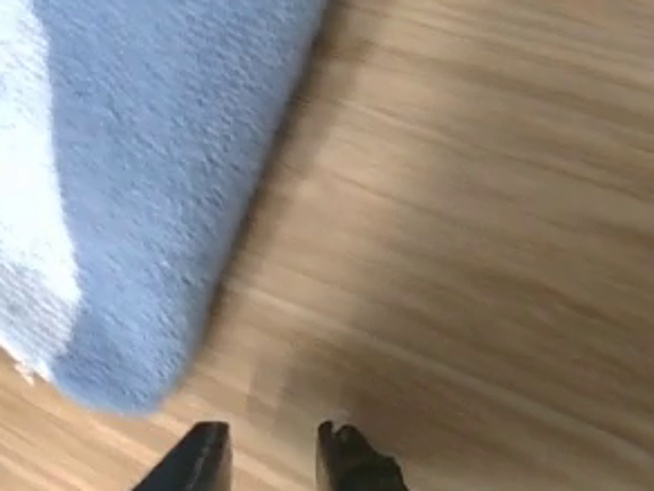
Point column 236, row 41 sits 118 mm from the camera.
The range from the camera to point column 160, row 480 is 108 mm.
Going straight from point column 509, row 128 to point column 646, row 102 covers 17 mm.
